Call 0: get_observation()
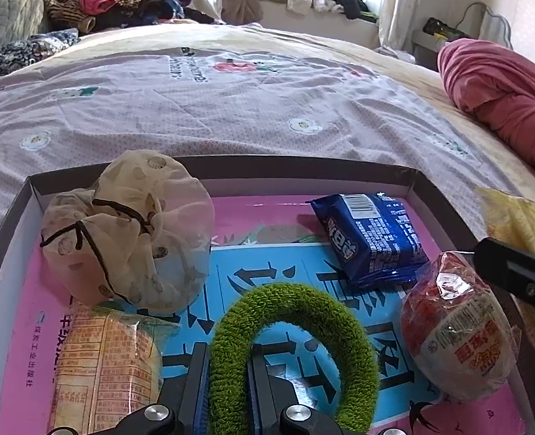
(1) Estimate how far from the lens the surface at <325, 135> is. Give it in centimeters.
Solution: about 30.5 cm
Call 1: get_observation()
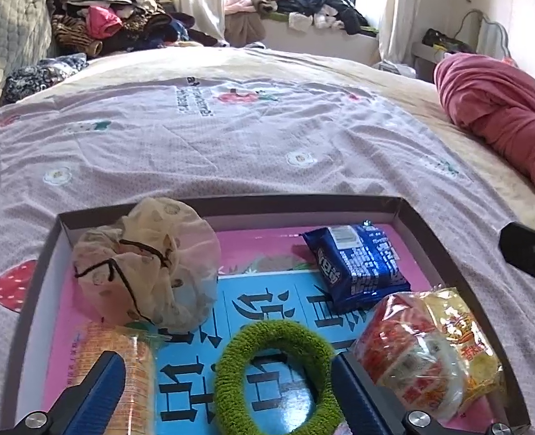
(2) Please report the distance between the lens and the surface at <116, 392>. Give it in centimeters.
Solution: about 8.8 cm
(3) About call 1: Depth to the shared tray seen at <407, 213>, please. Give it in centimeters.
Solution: about 26.9 cm
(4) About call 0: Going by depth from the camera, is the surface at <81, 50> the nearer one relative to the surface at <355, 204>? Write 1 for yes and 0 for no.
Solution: 0
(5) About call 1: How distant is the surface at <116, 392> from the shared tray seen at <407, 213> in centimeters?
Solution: about 26.6 cm
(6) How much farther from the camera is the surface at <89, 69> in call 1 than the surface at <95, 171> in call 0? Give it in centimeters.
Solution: 74.7 cm
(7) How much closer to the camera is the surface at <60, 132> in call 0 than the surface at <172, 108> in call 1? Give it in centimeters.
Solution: 21.2 cm
